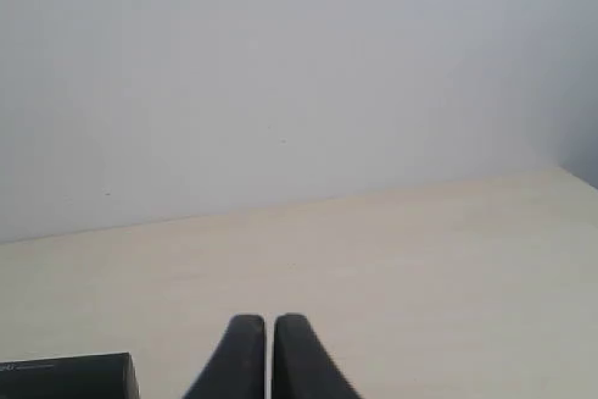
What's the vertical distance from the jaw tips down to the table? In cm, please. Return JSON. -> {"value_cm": 23.2}
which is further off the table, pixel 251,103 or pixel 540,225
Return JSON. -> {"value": "pixel 251,103"}
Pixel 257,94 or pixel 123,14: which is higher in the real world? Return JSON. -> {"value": "pixel 123,14"}
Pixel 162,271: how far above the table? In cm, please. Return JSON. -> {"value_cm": 0.0}
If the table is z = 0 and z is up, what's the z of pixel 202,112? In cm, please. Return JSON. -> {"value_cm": 13.1}
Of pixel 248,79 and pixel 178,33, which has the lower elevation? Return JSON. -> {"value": "pixel 248,79"}
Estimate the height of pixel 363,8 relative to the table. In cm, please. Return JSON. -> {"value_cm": 22.5}
